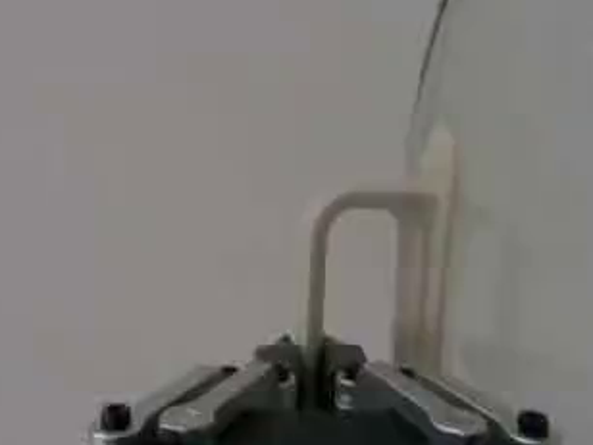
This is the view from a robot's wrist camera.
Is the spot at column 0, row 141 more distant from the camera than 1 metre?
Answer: nope
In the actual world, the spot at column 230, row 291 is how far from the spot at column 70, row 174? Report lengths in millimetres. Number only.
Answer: 153
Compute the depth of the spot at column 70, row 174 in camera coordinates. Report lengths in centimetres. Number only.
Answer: 48.2
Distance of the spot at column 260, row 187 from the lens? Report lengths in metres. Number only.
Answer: 0.493
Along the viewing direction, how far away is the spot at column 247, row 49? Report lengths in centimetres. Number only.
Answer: 49.5
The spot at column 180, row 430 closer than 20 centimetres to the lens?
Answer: yep
